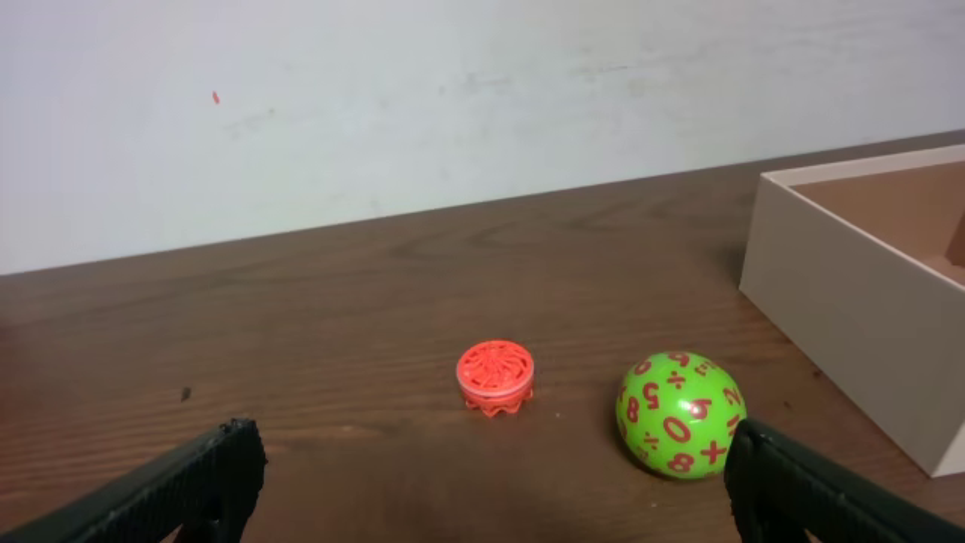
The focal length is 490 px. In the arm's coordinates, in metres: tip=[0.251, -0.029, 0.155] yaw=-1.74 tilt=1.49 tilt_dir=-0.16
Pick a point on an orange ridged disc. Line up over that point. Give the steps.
Orange ridged disc: at (495, 376)
Where the gripper would land: below the picture
Gap right in the picture ≈ -0.008 m
Gap up in the picture ≈ 0.172 m
Picture right, in the arm's axes = (cos(yaw), sin(yaw)) = (cos(-1.74), sin(-1.74)) = (-0.168, -0.986)
Picture up, in the arm's axes = (-sin(yaw), cos(yaw)) = (0.986, -0.168)
Move = gap right × picture right + gap up × picture up = -0.008 × (-0.168, -0.986) + 0.172 × (0.986, -0.168) = (0.171, -0.021) m
New position = tip + move = (0.251, -0.029) + (0.171, -0.021) = (0.422, -0.050) m
Distance to move = √(0.171² + (-0.021)²) = 0.172 m
Lined up before moving (within 0.02 m)? 0.172 ≥ 0.02, so no
